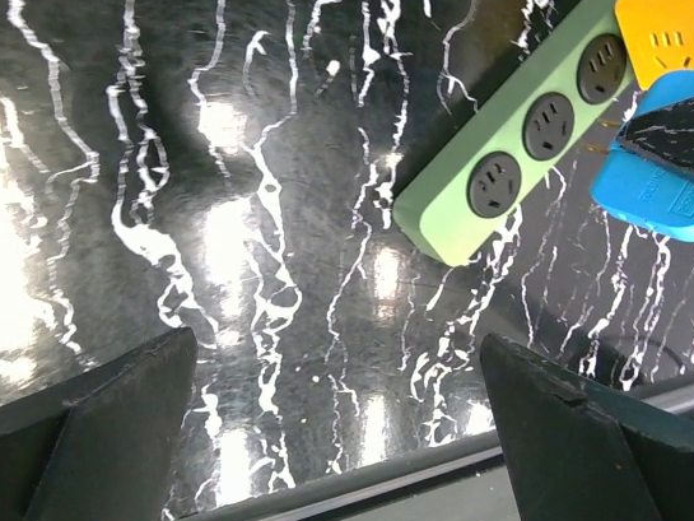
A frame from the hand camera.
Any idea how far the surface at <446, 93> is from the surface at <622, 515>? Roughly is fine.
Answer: My estimate is 24 cm.
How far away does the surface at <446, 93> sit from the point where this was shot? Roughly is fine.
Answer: Estimated at 27 cm.
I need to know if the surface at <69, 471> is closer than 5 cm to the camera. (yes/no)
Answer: no
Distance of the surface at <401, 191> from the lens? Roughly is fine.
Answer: About 28 cm from the camera.
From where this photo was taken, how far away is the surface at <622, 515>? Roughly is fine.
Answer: 7 cm or so.
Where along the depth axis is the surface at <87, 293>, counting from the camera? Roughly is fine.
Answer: 23 cm, roughly.
